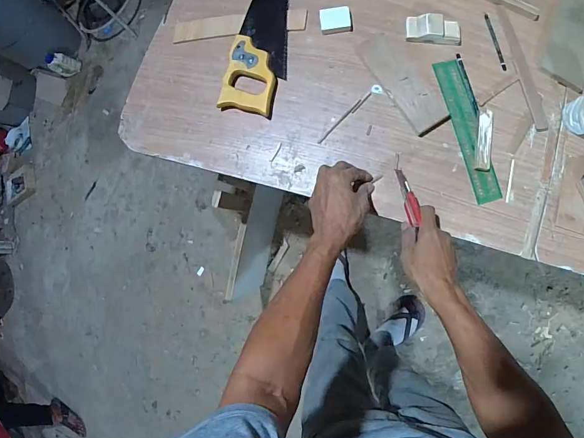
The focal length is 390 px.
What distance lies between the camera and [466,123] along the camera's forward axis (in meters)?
0.57

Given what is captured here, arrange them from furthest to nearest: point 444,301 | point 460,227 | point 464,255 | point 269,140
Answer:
point 464,255
point 269,140
point 460,227
point 444,301

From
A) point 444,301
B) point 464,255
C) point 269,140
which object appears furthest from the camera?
point 464,255

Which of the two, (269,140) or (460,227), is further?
(269,140)

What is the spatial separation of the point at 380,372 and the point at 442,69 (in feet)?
2.79

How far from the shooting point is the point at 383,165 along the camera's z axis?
592mm

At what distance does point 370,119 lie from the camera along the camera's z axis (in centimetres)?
60.3

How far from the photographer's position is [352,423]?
57.1 cm

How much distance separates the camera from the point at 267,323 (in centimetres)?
40.9

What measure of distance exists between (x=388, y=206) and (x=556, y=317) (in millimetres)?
1128

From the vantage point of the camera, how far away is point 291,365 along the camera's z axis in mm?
387

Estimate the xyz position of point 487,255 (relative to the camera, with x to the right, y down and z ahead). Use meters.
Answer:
(0.683, 0.128, 1.226)

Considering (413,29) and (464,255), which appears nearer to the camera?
(413,29)

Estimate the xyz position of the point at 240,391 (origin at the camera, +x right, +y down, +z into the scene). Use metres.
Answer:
(-0.058, 0.162, 0.345)

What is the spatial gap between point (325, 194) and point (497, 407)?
1.150 feet

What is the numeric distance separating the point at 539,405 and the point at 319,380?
1.619 feet

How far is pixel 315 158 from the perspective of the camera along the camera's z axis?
61.5cm

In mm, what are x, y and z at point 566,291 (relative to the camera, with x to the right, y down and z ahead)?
(1040, 279, 1190)

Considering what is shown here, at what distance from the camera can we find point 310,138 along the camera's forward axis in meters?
0.62

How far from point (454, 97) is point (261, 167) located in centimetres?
33.7

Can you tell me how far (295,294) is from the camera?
1.430 ft

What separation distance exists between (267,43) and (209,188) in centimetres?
88.1

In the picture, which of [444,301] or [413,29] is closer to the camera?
[444,301]
